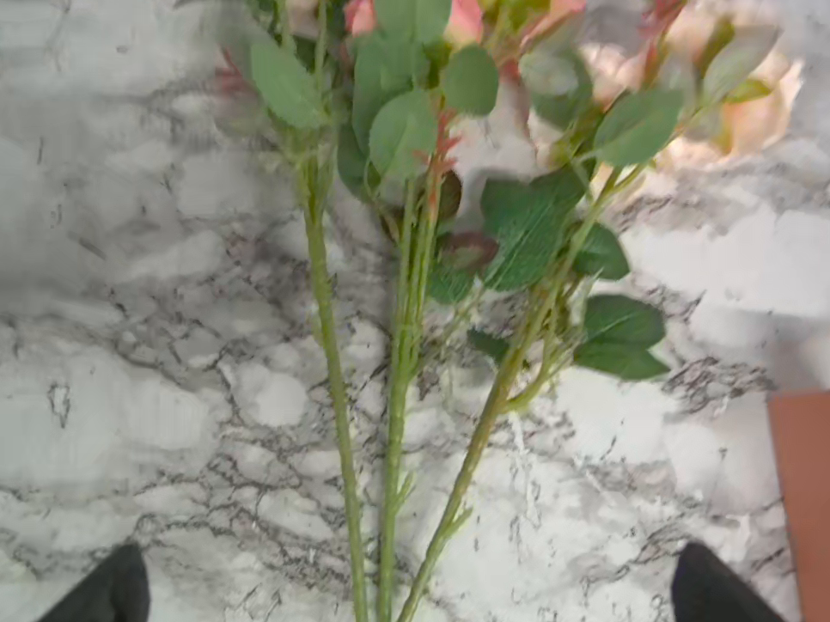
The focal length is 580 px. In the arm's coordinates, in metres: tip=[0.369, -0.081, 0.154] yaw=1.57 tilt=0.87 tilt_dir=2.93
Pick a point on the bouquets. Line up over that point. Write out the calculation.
Bouquets: pixel (408, 298)
Spot straight below the gripper: (311, 527)
Error right in the image ≈ 0.037 m
Error up in the image ≈ 0.084 m
Image right, in the arm's axes = (cos(yaw), sin(yaw)) = (cos(1.57), sin(1.57)) = (0.001, 1.000)
Image up, in the arm's axes = (-sin(yaw), cos(yaw)) = (-1.000, 0.001)
Move = error right · image right + error up · image up = 0.037 · (0.001, 1.000) + 0.084 · (-1.000, 0.001) = (-0.084, 0.037) m
Target = tip + move = (0.369, -0.081) + (-0.084, 0.037) = (0.285, -0.044) m
Length of the move = √((-0.084)² + 0.037²) = 0.092 m
Lined up before moving (within 0.02 m)? 0.092 ≥ 0.02, so no
